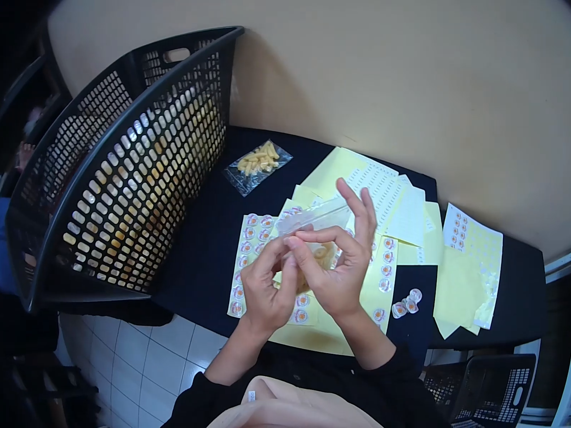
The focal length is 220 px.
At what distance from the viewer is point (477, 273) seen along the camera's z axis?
17.38 inches

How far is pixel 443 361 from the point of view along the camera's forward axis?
36.55 inches

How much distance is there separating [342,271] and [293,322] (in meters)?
0.21

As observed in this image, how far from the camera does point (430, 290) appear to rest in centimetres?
37.6

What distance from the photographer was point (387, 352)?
241 mm

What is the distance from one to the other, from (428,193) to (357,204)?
15.91 inches

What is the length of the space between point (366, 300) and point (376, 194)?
0.803 ft

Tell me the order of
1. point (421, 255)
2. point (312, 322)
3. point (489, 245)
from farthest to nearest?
point (489, 245)
point (421, 255)
point (312, 322)

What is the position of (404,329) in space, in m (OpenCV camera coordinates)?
(0.229, 0.229, 0.343)

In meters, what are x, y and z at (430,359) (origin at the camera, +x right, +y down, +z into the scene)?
(0.945, 0.981, 0.985)

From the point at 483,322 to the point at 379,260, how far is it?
408mm

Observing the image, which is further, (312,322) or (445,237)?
(445,237)

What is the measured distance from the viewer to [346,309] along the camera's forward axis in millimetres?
203

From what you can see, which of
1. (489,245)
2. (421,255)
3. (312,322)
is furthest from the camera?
(489,245)

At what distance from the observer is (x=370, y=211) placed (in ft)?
0.76

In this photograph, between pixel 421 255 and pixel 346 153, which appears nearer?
pixel 421 255

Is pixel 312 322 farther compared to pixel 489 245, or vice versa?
pixel 489 245

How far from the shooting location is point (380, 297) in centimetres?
36.9

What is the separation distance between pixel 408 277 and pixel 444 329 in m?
0.20

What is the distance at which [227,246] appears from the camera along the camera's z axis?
0.43m

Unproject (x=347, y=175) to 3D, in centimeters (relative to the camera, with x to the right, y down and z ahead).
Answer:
(14.7, -9.3, 50.8)

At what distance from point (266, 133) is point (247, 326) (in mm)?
475

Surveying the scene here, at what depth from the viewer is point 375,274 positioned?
15.38 inches
